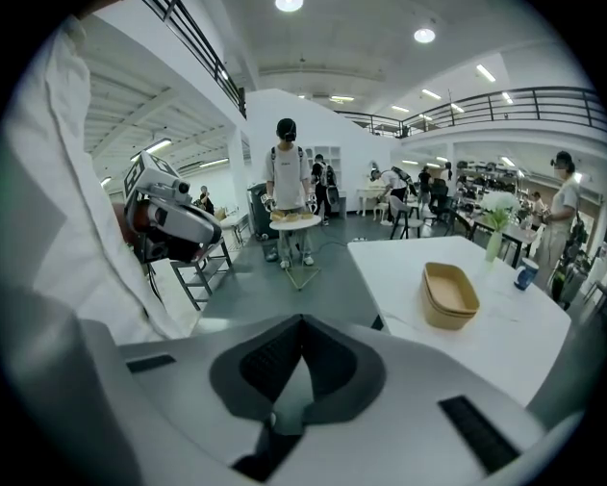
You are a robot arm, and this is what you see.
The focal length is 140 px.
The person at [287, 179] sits 1.31 m from the camera.
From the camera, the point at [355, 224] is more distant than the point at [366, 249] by 2.56 m.
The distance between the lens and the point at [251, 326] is 0.08 m.
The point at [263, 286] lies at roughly 1.58 m from the camera.
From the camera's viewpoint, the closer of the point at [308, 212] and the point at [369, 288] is the point at [369, 288].
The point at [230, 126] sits 2.25 m from the camera.
